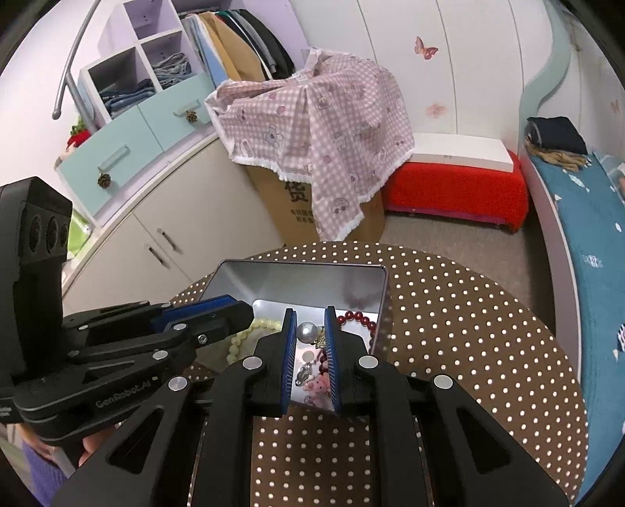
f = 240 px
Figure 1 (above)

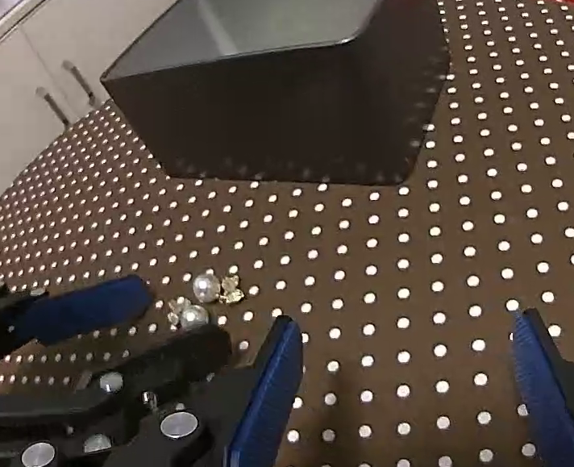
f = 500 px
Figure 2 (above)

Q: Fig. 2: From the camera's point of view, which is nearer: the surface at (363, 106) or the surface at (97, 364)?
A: surface at (363, 106)
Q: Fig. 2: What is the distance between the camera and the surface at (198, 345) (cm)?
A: 16.0
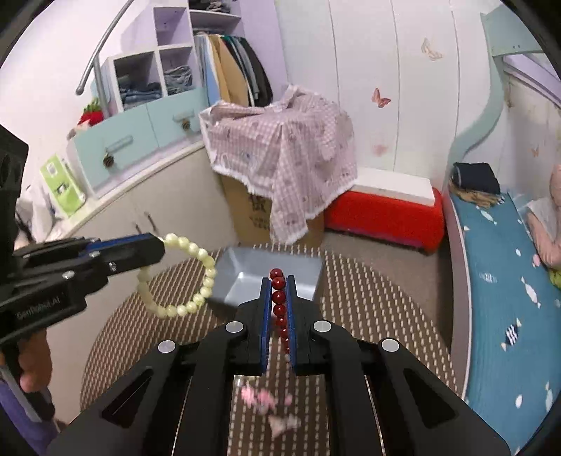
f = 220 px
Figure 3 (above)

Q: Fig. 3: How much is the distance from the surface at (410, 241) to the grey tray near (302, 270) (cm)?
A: 119.5
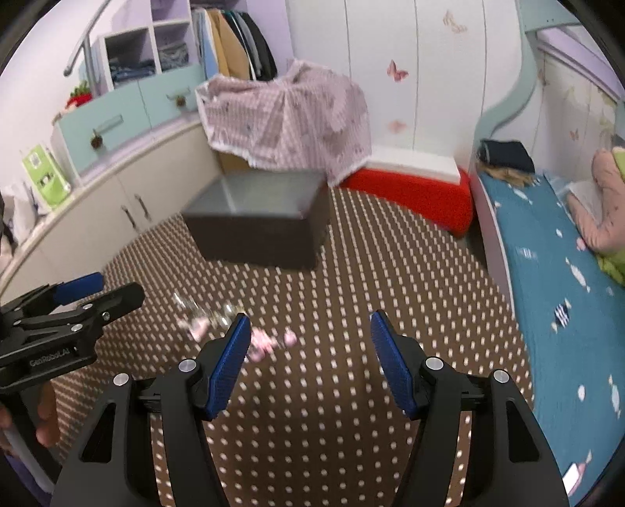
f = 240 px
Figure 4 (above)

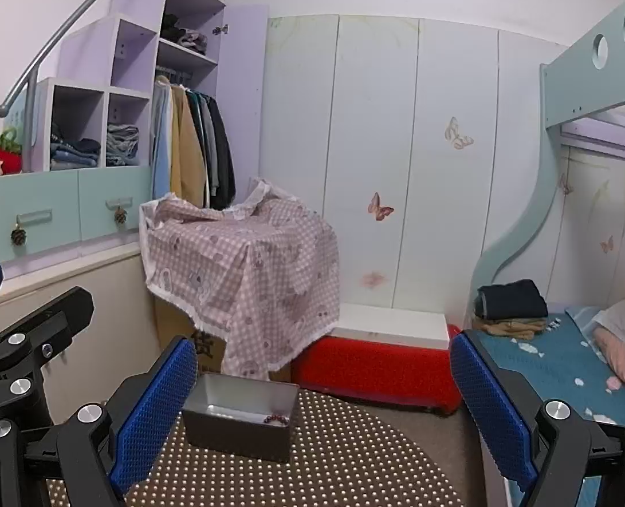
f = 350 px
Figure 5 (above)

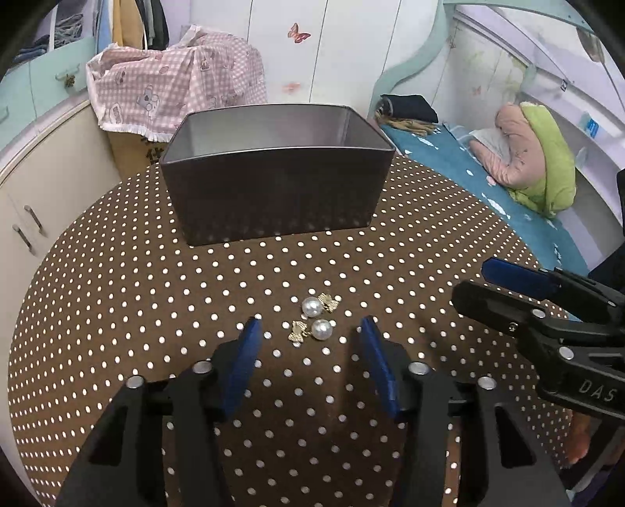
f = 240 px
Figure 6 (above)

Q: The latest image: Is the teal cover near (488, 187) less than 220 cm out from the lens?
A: yes
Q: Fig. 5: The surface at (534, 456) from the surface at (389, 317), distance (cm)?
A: 164.6
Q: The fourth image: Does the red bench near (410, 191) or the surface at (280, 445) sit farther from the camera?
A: red bench near (410, 191)
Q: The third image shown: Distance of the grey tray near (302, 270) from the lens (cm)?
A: 30.1
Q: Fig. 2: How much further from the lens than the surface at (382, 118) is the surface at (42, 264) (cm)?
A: 10.4
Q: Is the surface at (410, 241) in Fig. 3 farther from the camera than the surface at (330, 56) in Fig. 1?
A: yes
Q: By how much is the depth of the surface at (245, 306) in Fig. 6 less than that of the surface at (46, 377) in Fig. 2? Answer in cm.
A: 8.2
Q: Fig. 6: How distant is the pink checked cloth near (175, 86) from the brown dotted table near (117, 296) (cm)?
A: 70.4
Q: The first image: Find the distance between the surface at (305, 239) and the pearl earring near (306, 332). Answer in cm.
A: 107.2
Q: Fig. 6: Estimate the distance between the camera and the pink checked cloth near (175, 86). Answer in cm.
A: 48.5
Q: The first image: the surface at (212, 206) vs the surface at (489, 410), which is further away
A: surface at (212, 206)
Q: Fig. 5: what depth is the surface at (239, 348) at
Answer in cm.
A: 103.4
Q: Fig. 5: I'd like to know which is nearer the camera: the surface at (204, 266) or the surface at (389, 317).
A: surface at (204, 266)
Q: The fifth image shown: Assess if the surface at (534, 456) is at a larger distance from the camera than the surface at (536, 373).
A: no
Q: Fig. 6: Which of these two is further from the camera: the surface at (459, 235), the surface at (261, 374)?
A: surface at (459, 235)
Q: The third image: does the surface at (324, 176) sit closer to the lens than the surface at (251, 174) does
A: no
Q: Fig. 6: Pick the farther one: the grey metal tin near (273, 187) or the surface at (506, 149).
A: surface at (506, 149)
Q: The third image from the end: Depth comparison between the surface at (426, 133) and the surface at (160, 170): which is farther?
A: surface at (426, 133)
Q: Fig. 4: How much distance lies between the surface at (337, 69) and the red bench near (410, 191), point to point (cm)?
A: 86.4
